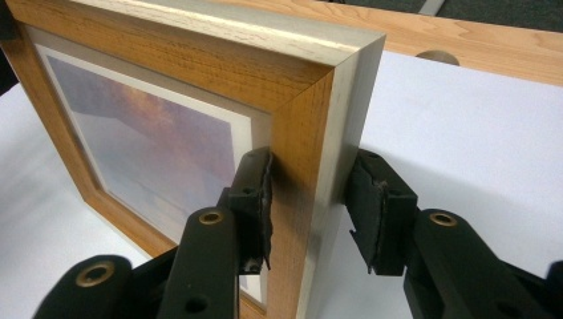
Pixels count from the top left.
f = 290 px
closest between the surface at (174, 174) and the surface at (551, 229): the surface at (174, 174)
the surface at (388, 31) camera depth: 15 inches
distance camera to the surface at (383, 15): 15 inches
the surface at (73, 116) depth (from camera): 8 inches
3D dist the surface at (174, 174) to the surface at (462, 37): 14 inches
